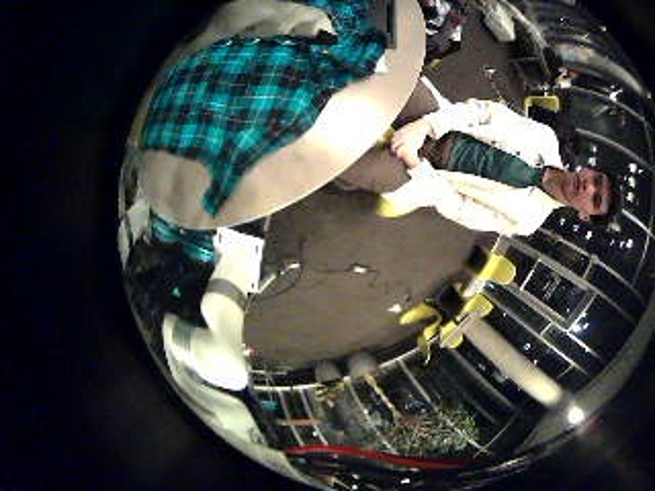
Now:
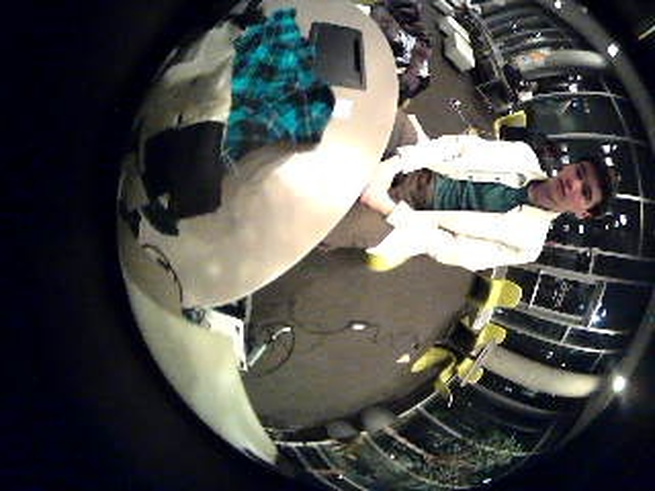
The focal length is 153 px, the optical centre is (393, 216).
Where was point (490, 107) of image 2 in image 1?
[524, 83]
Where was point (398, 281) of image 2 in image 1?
[404, 233]
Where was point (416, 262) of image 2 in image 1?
[423, 217]
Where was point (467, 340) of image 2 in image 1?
[455, 305]
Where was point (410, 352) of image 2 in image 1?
[401, 303]
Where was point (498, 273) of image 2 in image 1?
[498, 247]
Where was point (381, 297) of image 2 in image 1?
[385, 246]
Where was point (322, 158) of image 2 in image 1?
[353, 103]
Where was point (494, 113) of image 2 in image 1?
[527, 90]
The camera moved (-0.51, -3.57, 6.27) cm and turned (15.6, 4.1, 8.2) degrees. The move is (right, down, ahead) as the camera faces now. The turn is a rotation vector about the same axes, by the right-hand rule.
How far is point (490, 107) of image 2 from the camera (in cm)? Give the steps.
Same point in image 1: (524, 83)
Lens distortion: too large to triangulate
Estimated depth ≈ 227.1 cm
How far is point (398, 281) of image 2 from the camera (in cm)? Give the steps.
Same point in image 1: (404, 233)
Lens distortion: small
Without the rotation = (404, 233) rotated by (-15.6, -4.1, -8.2) degrees = (399, 276)
Parallax in y = 276 - 281 = -5 px, too small to triangulate
Estimated depth ≈ 132.6 cm
